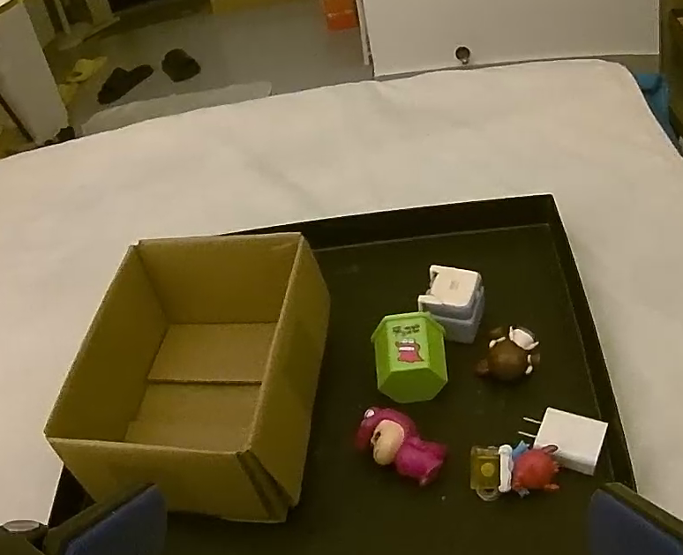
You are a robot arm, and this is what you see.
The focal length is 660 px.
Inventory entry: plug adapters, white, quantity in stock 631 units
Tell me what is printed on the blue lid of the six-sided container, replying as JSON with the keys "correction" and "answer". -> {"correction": "The lid is green, not blue.", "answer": "A small reddish-pink cartoon character with some dark writing above it"}
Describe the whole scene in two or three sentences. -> A dark tray rests on a white-covered surface, holding an open cardboard box on the left and several small items on the right, including toy figures, a green container and a white plug adapter. Parts of a gripper show at the bottom edge. In the background there is a floor with some dark footwear on it.
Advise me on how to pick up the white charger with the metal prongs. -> Grip it by the sides of its white plastic body and avoid pressing on or bending the prongs.
The spot at pixel x=187, y=320 or the green hexagonal box @ x=409, y=356, farther from camera? Answer in a sentence. -> That's the spot at pixel x=187, y=320.
Of the two, the empty cardboard box @ x=189, y=382 and the spot at pixel x=333, y=53, which one is farther back? Answer in a sentence. -> The spot at pixel x=333, y=53 is further.
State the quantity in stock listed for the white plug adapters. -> 631 units
In this image, which is closer: the black tray @ x=578, y=294 or the pink figurine @ x=399, y=445? Tell me briefly. -> the pink figurine
